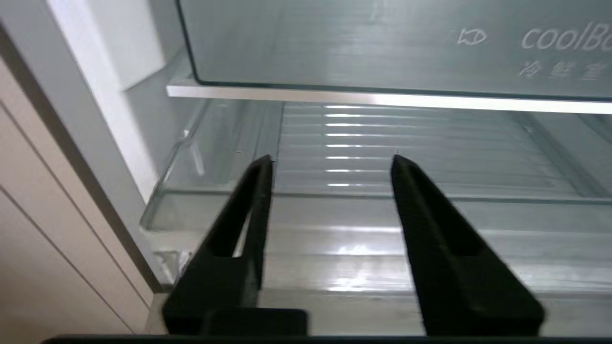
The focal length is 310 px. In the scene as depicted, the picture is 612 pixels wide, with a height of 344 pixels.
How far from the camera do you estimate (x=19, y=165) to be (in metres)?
0.248

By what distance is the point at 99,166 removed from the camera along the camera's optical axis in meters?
0.231

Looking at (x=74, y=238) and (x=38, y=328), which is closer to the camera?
(x=74, y=238)

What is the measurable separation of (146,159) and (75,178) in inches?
3.39

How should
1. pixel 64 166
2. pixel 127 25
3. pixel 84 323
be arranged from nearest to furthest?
pixel 127 25 < pixel 64 166 < pixel 84 323

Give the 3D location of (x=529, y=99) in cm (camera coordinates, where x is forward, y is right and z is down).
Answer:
(24.5, 17.7, -5.8)

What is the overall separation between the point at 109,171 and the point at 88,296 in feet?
0.799

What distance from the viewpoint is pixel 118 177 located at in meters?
0.240

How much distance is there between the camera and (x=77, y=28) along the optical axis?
0.174 meters

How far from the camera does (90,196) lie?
283mm

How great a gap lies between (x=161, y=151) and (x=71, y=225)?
0.146m

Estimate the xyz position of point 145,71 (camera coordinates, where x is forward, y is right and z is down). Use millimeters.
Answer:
(207, -109, -67)

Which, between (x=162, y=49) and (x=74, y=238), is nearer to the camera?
(x=162, y=49)

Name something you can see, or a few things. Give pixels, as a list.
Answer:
- clear coolBox bin [382,43]

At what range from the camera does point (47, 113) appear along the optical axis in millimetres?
235

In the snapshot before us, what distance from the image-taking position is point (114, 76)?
19.4cm

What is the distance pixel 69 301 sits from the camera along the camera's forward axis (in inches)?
15.13

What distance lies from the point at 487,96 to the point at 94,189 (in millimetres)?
345
